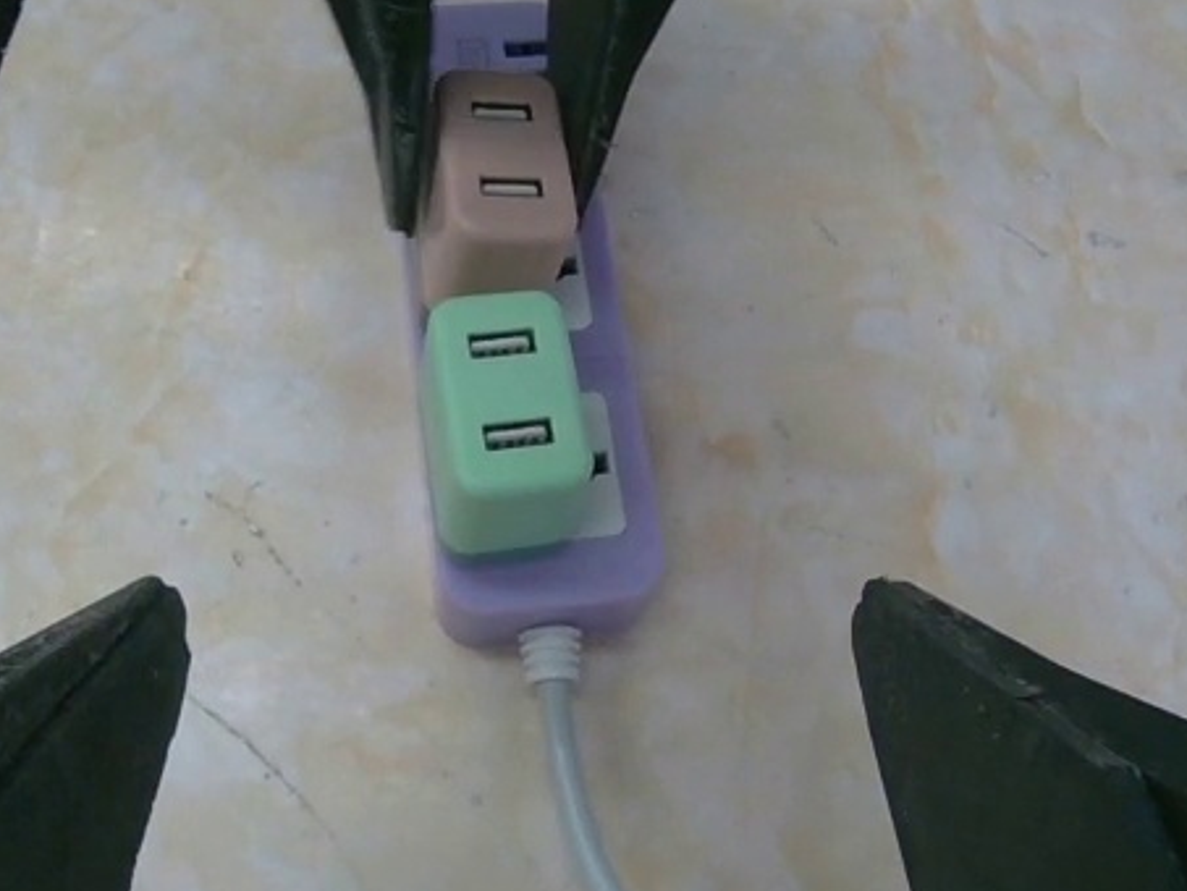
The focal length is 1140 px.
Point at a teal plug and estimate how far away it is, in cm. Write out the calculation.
Position in the image: (496, 394)
Endpoints: (487, 296), (520, 548)
Apparent size = √((520 - 487)² + (548 - 296)²) = 254 px
True size ≈ 4.7 cm
Distance from the camera = focal length × true size / apparent size = 1140 × 4.7 / 254 = 21.1 cm
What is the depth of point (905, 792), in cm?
13.0
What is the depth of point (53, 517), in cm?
26.4
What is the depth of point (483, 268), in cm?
21.9
